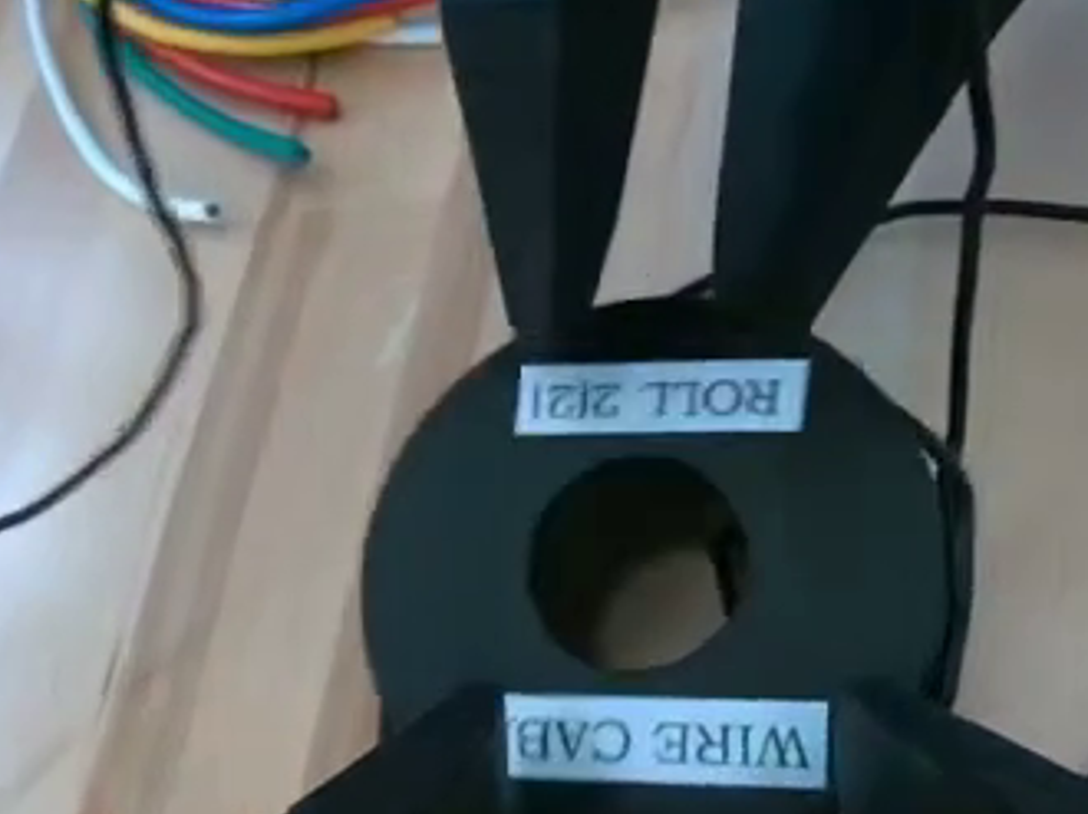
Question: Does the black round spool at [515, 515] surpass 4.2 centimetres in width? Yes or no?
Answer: yes

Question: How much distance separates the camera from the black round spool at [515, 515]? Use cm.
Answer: 12.3

